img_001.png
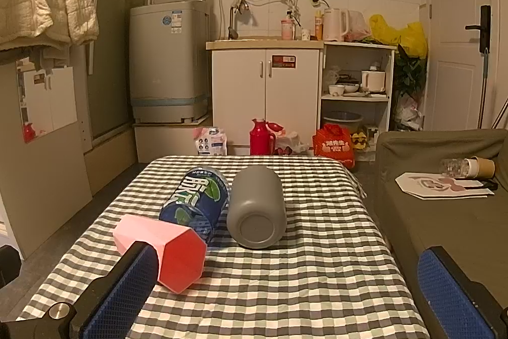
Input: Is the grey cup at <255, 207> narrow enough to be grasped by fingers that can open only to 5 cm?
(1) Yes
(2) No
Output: 2
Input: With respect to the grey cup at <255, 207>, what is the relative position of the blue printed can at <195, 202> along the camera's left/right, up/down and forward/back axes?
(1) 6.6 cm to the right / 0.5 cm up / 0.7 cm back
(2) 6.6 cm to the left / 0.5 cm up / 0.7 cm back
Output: 2
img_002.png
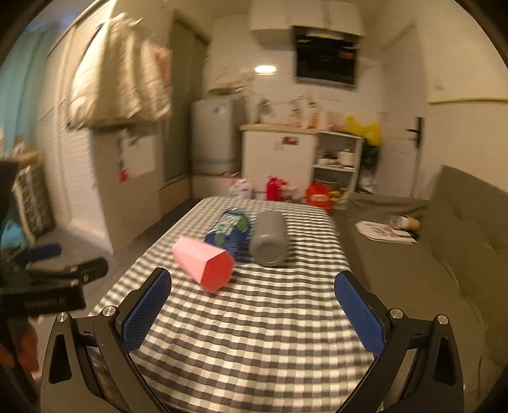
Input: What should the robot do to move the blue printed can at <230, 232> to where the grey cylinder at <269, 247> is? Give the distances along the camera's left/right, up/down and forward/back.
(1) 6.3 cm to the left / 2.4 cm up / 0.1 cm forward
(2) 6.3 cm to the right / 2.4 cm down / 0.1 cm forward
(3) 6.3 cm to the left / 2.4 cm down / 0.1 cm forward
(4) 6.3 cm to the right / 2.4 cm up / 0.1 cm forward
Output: 2
